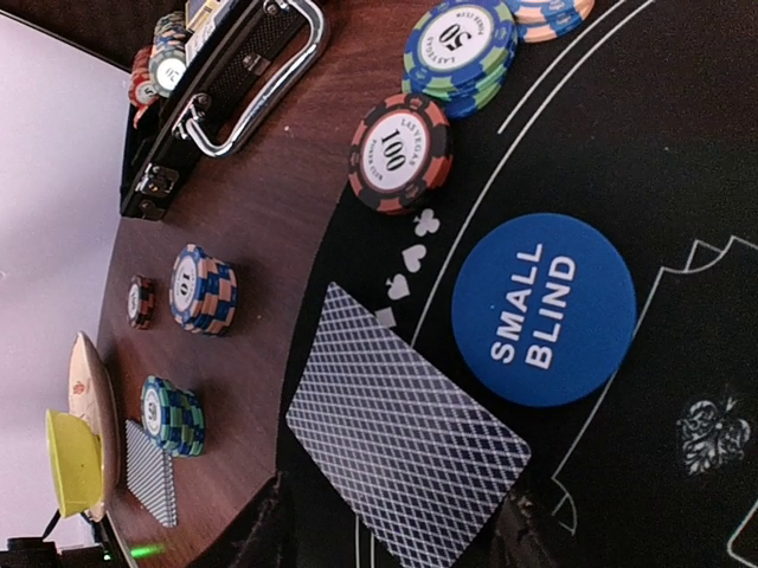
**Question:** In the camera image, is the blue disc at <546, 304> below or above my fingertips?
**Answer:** above

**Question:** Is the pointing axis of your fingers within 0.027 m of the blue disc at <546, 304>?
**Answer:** no

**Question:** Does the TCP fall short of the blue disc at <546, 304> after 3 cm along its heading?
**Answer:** no

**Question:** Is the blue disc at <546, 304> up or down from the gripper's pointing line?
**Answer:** up

